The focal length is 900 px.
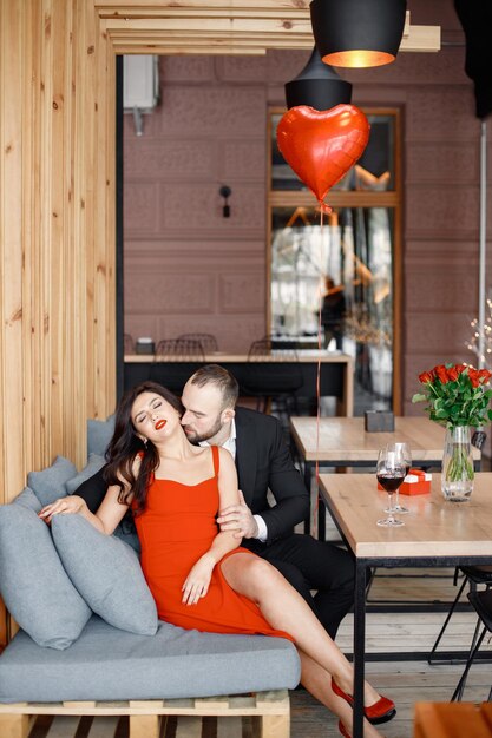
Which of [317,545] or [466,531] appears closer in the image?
[466,531]

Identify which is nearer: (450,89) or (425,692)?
(425,692)

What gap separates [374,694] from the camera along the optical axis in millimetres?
2701

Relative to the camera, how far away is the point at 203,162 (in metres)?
9.23

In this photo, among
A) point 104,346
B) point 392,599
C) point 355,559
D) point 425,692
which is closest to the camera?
point 355,559

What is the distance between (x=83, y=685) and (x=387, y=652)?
152cm

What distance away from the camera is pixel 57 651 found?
8.25ft

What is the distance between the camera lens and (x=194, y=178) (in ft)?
30.4

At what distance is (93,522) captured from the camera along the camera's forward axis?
2842mm

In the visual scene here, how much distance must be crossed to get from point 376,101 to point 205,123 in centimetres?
177

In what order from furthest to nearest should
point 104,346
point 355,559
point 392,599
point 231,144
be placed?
1. point 231,144
2. point 104,346
3. point 392,599
4. point 355,559

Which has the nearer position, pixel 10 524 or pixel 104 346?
pixel 10 524

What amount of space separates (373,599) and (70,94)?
2.71m

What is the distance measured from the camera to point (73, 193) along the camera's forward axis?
13.3ft

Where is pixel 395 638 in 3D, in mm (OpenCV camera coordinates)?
(629, 1132, 3779)

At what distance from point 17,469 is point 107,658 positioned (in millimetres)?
690

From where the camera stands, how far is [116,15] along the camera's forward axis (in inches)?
186

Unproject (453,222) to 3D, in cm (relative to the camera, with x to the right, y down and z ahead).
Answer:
(215, -152, 933)

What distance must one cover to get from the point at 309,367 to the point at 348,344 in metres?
1.91

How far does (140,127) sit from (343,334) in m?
3.05

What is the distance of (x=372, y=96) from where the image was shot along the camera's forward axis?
363 inches

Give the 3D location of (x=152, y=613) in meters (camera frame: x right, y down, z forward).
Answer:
(-0.28, 0.72, 2.67)

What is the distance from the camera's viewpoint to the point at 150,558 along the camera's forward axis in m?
2.84
